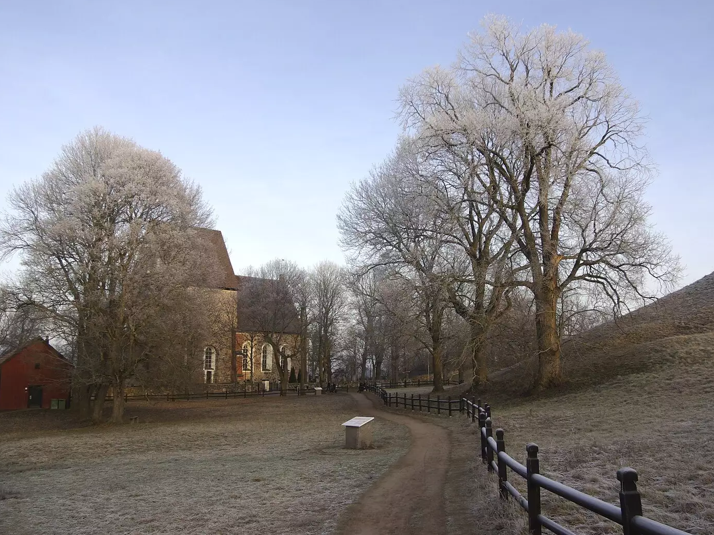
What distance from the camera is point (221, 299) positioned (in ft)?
139

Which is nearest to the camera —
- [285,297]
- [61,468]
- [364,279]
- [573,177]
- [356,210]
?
[61,468]

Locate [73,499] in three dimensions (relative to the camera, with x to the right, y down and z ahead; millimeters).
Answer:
(-4928, 4037, 9493)

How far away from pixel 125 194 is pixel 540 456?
20.5 m

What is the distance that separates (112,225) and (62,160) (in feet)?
18.0

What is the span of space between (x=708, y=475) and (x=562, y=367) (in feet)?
62.7

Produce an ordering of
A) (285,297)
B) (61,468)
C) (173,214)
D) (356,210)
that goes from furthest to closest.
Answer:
(285,297), (356,210), (173,214), (61,468)

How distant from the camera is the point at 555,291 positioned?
2170cm

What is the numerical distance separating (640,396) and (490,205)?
893 centimetres

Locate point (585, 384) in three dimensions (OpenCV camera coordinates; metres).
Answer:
(9.26, 4.73, 21.70)

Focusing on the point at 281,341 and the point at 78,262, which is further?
the point at 281,341

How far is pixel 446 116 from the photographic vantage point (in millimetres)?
21186

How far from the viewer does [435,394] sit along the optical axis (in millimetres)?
33923

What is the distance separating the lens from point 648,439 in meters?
10.8

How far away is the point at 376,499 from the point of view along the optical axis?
321 inches

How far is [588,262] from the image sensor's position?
836 inches

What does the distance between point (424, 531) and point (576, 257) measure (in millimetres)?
17228

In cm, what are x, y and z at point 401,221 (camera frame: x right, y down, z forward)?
(223, -233, 2706)

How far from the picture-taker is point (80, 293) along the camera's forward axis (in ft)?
80.1

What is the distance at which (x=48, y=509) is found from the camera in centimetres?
877

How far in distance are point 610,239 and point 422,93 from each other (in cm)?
980

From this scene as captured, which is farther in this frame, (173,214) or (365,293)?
(365,293)

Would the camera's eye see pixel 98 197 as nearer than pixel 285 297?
Yes
